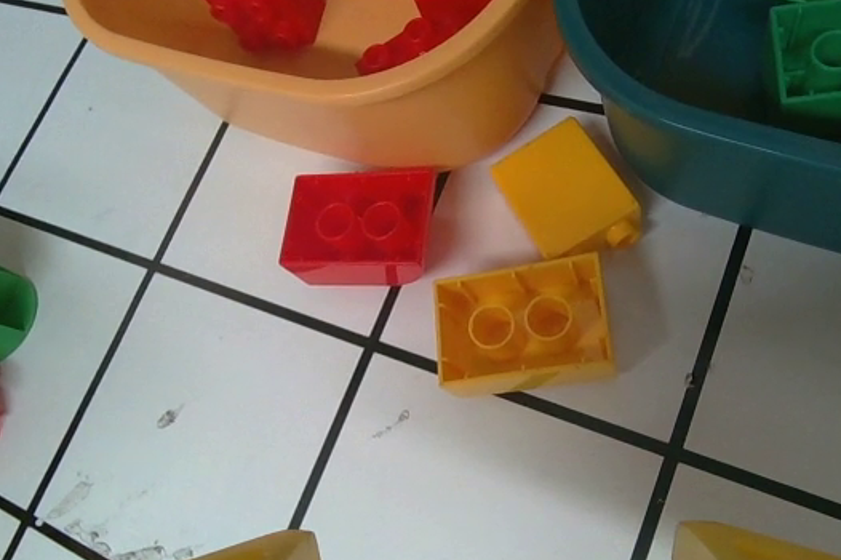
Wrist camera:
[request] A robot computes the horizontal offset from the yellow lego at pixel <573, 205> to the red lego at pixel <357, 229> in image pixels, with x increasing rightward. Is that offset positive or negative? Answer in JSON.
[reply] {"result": "negative"}
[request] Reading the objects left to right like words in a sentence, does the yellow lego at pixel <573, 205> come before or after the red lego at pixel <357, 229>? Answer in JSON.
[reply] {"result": "after"}
